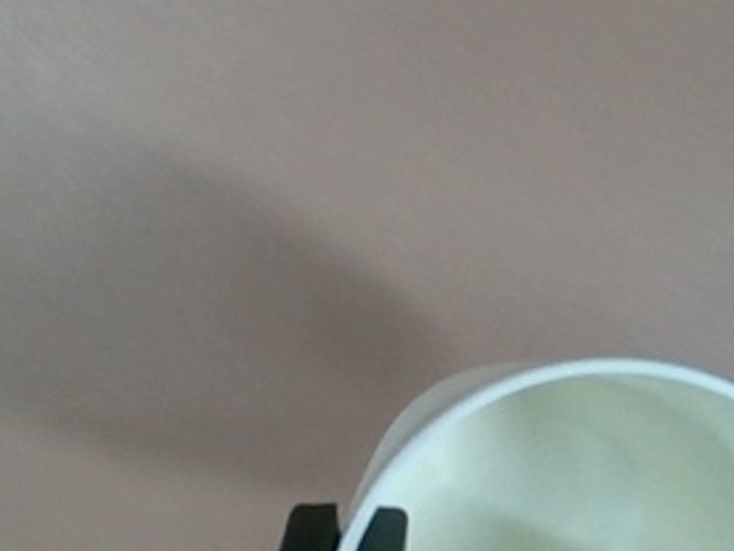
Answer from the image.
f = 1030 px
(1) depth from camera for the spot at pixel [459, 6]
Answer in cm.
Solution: It's 26.2 cm away.
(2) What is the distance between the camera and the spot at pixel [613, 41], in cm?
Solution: The depth is 26.5 cm.
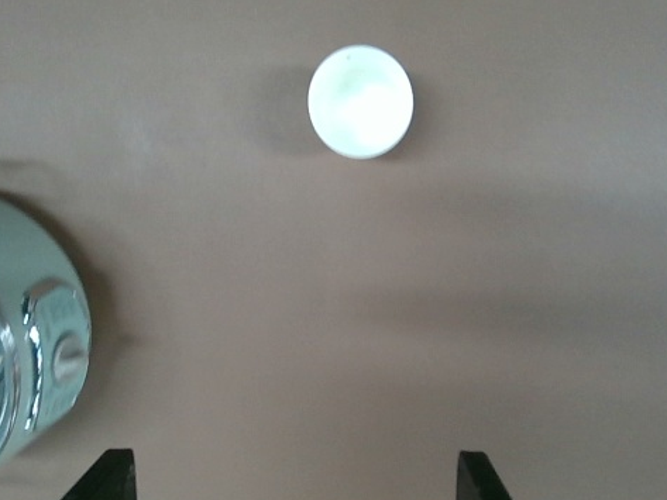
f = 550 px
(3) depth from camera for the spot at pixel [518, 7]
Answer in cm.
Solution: It's 47.1 cm away.
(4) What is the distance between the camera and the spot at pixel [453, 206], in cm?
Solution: The depth is 49.5 cm.
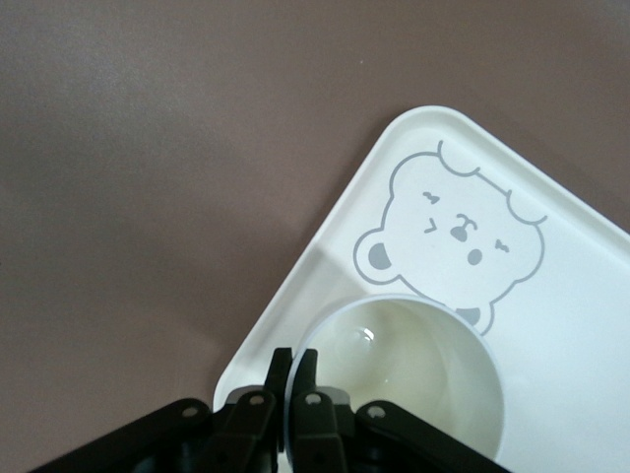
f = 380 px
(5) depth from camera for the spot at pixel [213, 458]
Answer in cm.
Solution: It's 8.8 cm away.
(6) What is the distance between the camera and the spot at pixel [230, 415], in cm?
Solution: The depth is 11.4 cm.
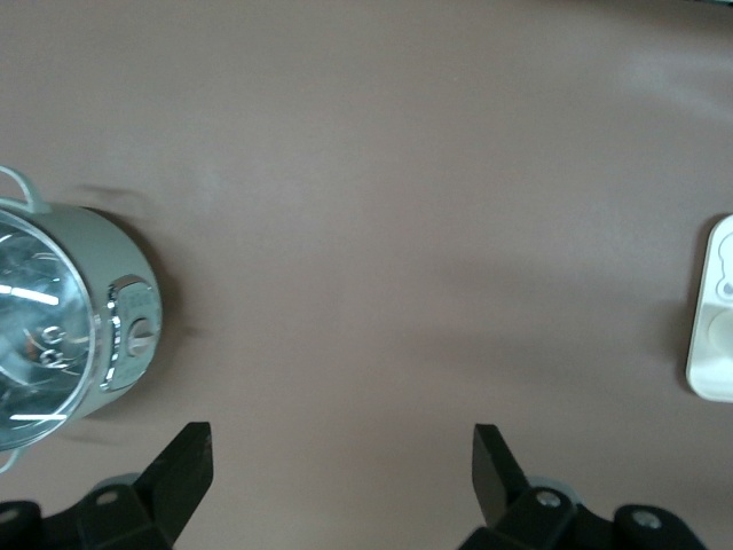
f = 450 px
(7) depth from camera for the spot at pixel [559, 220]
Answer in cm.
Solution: It's 51.9 cm away.
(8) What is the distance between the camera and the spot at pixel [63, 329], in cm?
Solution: The depth is 49.8 cm.
